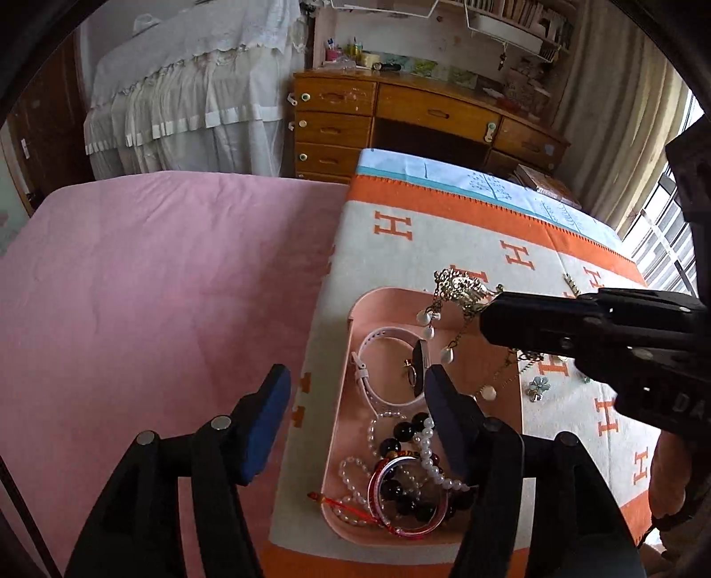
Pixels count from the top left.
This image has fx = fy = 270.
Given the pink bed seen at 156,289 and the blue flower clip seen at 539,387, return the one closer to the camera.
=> The blue flower clip.
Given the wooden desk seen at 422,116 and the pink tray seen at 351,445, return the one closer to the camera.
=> The pink tray.
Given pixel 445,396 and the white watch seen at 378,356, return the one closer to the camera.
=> Pixel 445,396.
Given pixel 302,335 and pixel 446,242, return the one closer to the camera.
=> Pixel 446,242.
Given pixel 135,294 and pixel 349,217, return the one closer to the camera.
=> Pixel 349,217.
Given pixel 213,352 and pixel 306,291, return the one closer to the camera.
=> Pixel 213,352.
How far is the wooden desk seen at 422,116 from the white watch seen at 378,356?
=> Approximately 40.9 inches.
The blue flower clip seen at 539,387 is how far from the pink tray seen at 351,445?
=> Approximately 7.0 inches.
